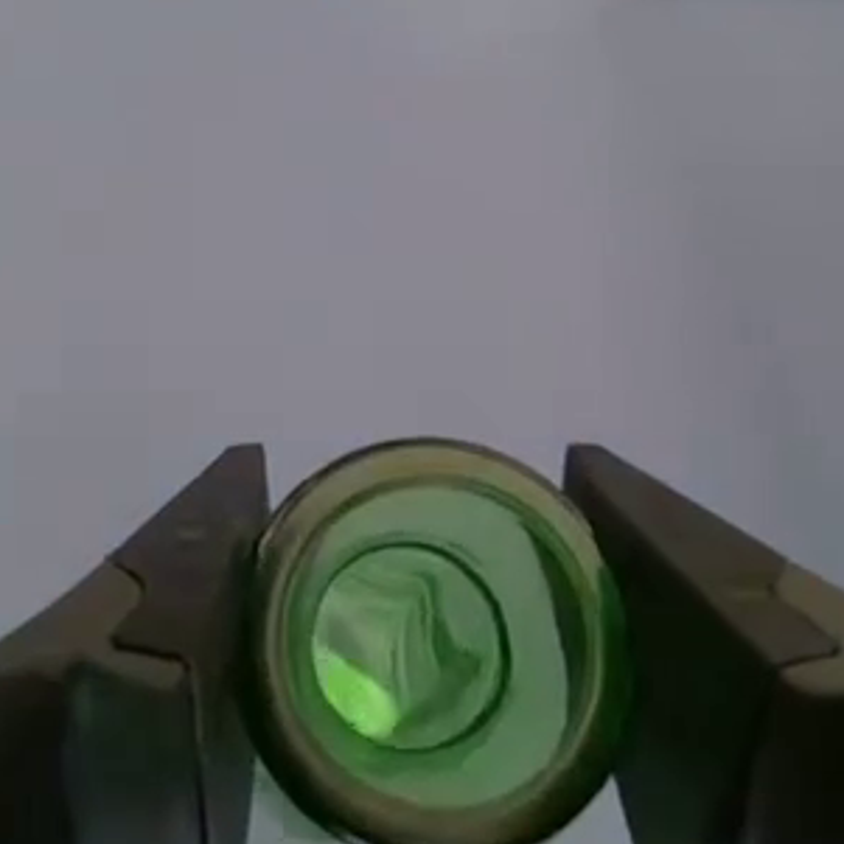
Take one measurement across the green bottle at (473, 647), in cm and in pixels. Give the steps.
Physical size ≈ 3.4 cm
Edge pixels: (250, 647), (623, 647)
Size in pixels = 623 - 250 = 373 px
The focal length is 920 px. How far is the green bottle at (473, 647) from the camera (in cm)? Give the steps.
Depth = focal length · physical size / size in pixels = 920 · 3.4 / 373 = 8.4 cm
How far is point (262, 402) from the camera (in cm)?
26.6
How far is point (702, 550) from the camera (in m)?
0.080
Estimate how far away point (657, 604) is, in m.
0.083
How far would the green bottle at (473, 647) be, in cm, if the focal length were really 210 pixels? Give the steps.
Depth = focal length · physical size / size in pixels = 210 · 3.4 / 373 = 1.9 cm
